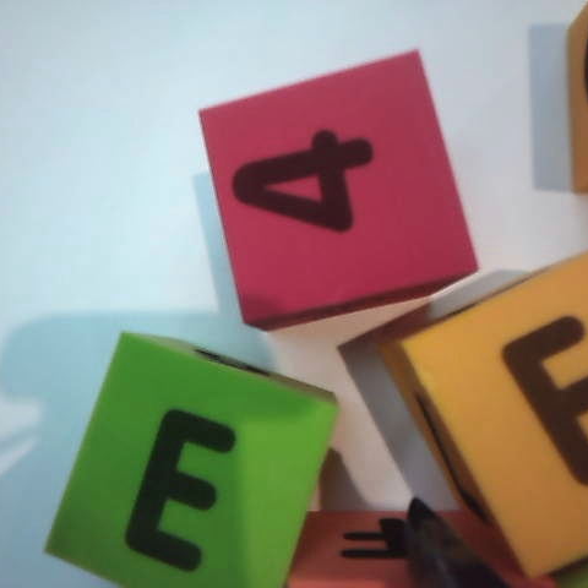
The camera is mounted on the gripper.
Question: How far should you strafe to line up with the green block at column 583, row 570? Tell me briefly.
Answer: Roughly 7.5 centimeters to the right.

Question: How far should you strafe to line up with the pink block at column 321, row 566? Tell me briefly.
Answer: Roughly 2.7 centimeters to the right.

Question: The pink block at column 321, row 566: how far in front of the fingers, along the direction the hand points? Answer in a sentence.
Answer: The pink block at column 321, row 566 is 1.1 centimeters ahead.

